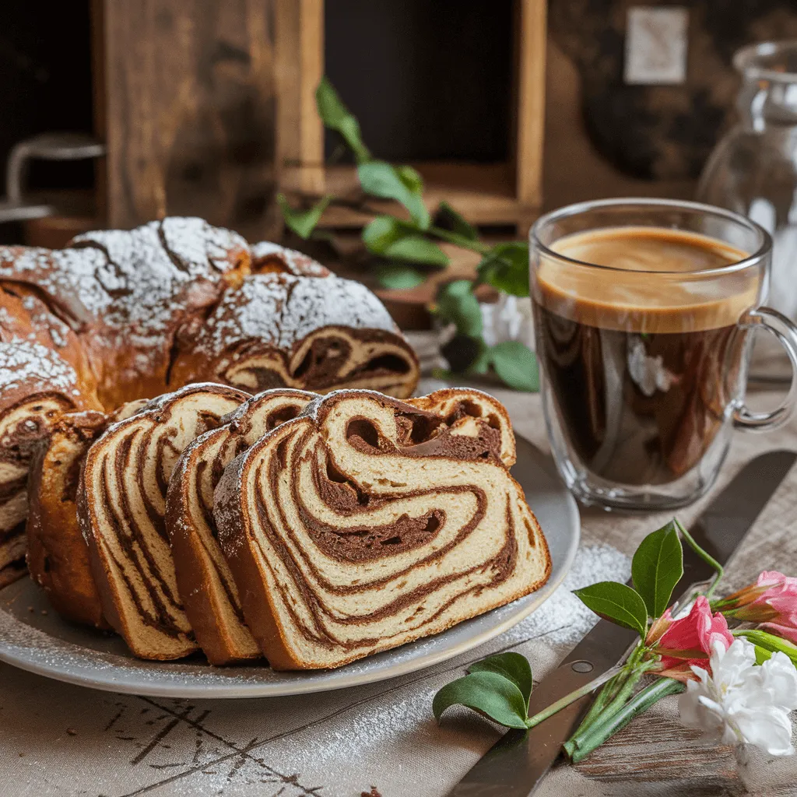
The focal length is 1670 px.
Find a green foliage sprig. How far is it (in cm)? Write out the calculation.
Pixel: (428, 252)
Edges: (316, 92), (538, 388)
Size in pixels = sqrt((538 - 316)**2 + (388 - 92)**2) = 370 px
Real size ~ 18.2 cm
Distance from the camera = focal length * real size / size in pixels = 1670 * 18.2 / 370 = 82.1 cm
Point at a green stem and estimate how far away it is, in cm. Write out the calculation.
Pixel: (620, 718)
Edges: (569, 755), (674, 679)
Size in pixels = sqrt((674 - 569)**2 + (755 - 679)**2) = 130 px
Real size ~ 4.2 cm
Distance from the camera = focal length * real size / size in pixels = 1670 * 4.2 / 130 = 54.0 cm
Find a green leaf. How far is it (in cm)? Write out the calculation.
Pixel: (485, 698)
Edges: (440, 690), (525, 705)
Size in pixels = sqrt((525 - 440)**2 + (705 - 690)**2) = 86 px
Real size ~ 2.7 cm
Distance from the camera = focal length * real size / size in pixels = 1670 * 2.7 / 86 = 52.4 cm
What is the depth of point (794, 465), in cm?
71.2
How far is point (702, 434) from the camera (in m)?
0.670
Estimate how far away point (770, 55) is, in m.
0.815
